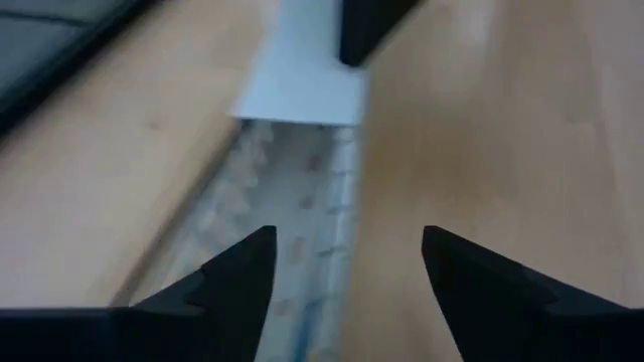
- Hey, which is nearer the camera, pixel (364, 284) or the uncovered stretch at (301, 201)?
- pixel (364, 284)
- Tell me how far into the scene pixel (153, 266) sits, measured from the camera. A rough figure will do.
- about 15 centimeters
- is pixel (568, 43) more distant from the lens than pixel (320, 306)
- yes
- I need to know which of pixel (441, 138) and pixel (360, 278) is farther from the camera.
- pixel (441, 138)
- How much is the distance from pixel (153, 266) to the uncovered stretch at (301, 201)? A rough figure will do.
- about 7 centimeters
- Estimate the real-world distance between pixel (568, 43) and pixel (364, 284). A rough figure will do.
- about 20 centimeters
